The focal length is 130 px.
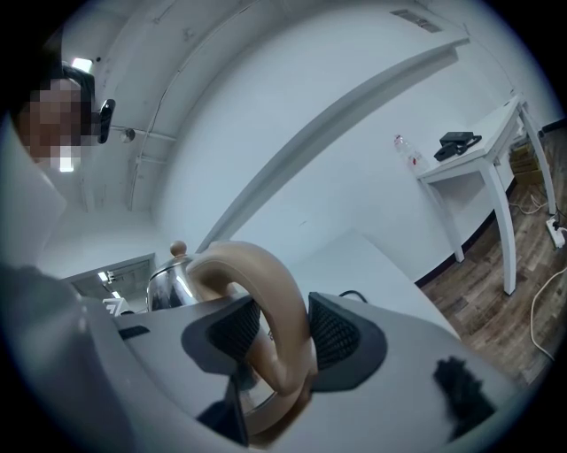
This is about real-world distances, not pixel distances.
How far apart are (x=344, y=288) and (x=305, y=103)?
1112mm

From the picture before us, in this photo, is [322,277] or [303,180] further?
[303,180]

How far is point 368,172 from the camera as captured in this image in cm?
78.0

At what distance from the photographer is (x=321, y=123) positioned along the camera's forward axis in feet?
2.624

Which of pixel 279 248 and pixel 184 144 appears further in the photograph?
pixel 184 144

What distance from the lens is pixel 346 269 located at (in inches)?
14.40

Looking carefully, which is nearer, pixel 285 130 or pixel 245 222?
pixel 285 130

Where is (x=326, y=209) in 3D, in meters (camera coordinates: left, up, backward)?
(-0.302, 0.112, -0.928)

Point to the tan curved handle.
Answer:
[270,300]

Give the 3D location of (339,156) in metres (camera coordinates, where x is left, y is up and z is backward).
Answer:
(-0.389, 0.482, -0.839)

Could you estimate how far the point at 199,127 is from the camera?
1192 millimetres

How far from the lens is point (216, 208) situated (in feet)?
3.894

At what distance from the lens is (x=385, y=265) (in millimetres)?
243

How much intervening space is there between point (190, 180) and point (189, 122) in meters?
0.844

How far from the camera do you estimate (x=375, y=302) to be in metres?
0.176

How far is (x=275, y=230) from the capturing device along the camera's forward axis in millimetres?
1109

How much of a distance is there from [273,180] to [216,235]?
0.895 m

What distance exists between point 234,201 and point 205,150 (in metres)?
0.699
